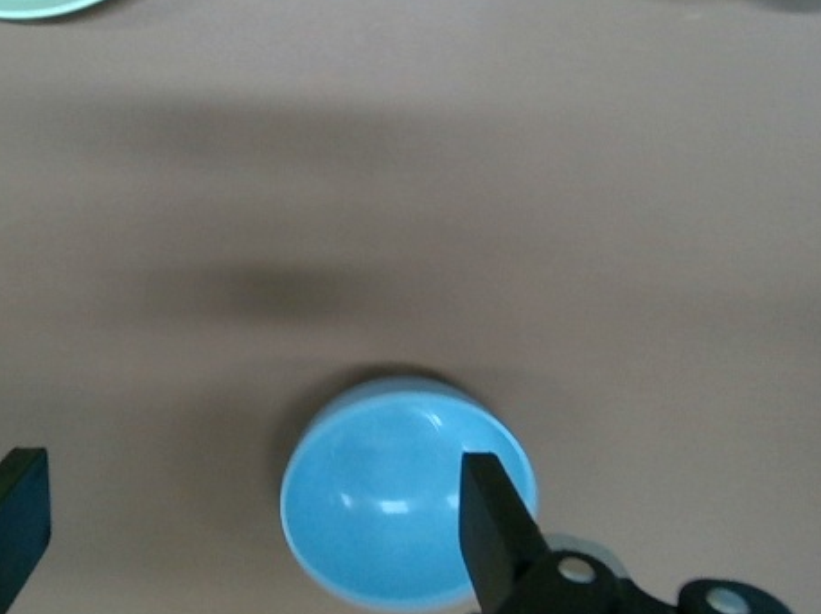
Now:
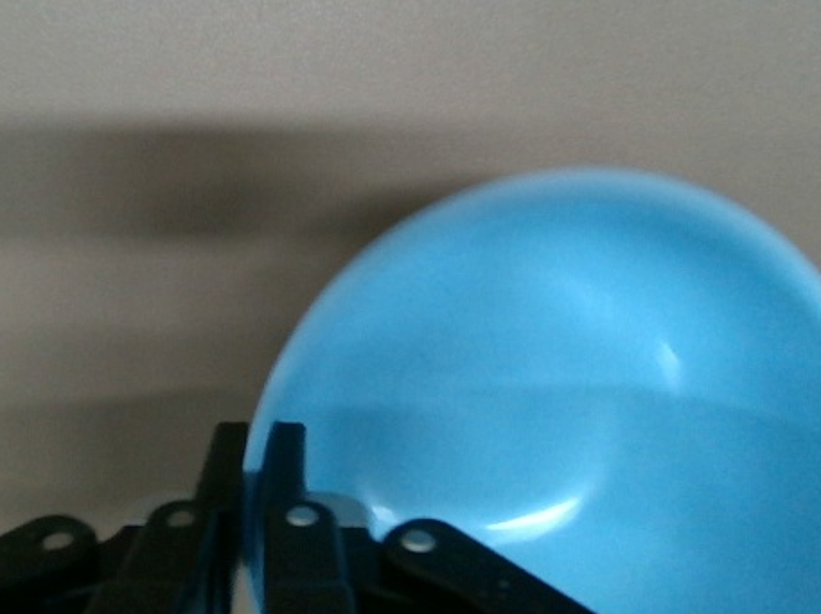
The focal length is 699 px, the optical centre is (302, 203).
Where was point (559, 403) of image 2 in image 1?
[446, 419]
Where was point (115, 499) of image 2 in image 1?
[247, 448]
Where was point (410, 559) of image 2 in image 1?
on the gripper
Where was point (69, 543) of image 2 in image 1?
on the gripper
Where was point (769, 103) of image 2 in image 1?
[552, 292]
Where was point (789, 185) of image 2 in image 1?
[563, 328]
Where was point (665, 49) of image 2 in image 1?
[502, 268]
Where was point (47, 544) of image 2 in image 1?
on the gripper
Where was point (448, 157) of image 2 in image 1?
[403, 309]
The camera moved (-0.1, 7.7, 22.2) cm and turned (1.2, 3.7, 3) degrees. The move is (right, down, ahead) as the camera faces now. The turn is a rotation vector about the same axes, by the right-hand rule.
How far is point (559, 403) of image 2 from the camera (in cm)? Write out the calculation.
Same point in image 1: (446, 419)
Lens distortion: small
Corrected for the turn = (446, 419) rotated by (-1.2, -3.7, -3) degrees = (412, 426)
Parallax in x = 412 - 559 = -147 px
Pixels from centre = 412 - 302 = 110 px
Depth = (focal length · move right - pixels from centre · move ahead) / parallax = (699 · (-0.1) - 110 · 22.2) / (-147) = (-69.9 - 2442) / (-147) = -2511.9 / (-147) = 17.1 cm
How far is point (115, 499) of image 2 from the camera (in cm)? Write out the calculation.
Same point in image 1: (247, 448)
Lens distortion: small
Corrected for the turn = (247, 448) rotated by (-1.2, -3.7, -3) degrees = (214, 470)
Parallax in x = 214 - 115 = 99 px
Pixels from centre = 214 - 302 = -88 px
Depth = (focal length · move right - pixels from centre · move ahead) / parallax = (699 · (-0.1) - (-88) · 22.2) / 99 = (-69.9 - (-1953.6)) / 99 = 1883.7 / 99 = 19.0 cm
